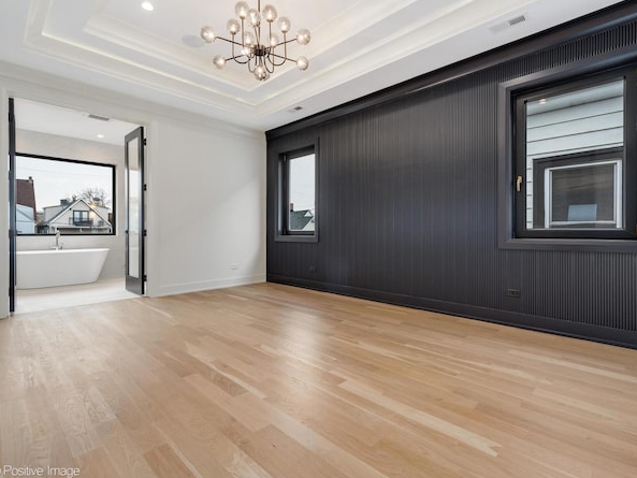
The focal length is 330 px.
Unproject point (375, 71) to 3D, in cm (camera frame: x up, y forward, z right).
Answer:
(193, 373, 66)

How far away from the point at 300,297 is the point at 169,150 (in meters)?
2.96

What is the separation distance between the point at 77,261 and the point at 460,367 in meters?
6.57

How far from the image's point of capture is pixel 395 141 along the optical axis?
425 centimetres

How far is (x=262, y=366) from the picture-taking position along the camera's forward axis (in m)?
2.28

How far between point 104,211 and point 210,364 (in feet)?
20.8

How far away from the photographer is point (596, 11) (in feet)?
8.74

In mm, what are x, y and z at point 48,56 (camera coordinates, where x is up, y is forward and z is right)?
(1937, 3474, -2857)

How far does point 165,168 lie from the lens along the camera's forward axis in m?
4.93

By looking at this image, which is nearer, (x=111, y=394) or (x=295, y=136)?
(x=111, y=394)

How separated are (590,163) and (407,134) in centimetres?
190

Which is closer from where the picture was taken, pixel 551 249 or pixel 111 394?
pixel 111 394

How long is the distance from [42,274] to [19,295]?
73 centimetres

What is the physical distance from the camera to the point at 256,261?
20.2 feet

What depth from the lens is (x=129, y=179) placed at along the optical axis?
5379mm

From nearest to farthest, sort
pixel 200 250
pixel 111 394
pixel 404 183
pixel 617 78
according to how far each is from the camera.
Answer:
pixel 111 394
pixel 617 78
pixel 404 183
pixel 200 250

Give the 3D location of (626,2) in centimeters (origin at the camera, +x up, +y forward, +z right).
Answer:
(188, 255, 245)

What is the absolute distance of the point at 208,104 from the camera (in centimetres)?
481

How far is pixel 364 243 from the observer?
4.62m

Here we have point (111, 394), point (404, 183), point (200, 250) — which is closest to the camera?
point (111, 394)

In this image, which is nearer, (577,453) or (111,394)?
(577,453)

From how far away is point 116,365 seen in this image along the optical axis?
231 centimetres

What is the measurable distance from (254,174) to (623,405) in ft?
18.3
